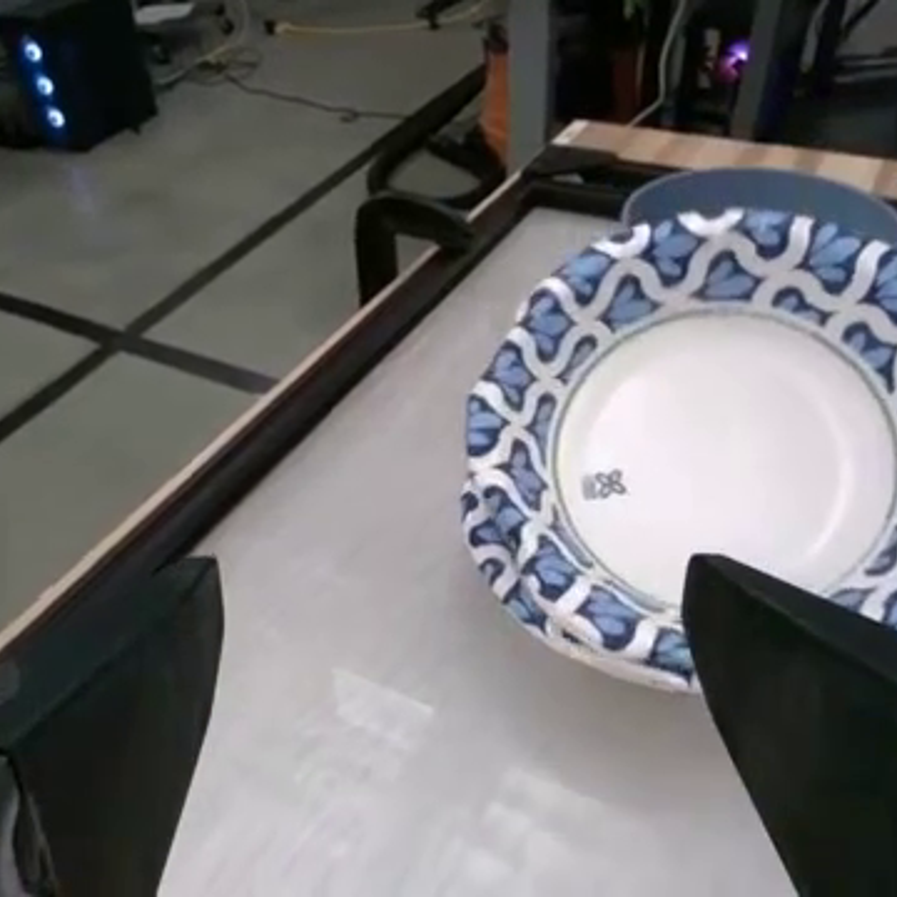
The blue-patterned white bowl seen at [766, 275] sits 0.32 metres from the camera.
As shown by the wrist cam, the gripper reaches the blue-patterned white bowl seen at [766, 275] in aim by moving up.
Relative to the gripper, the blue-patterned white bowl seen at [766, 275] is on the right.
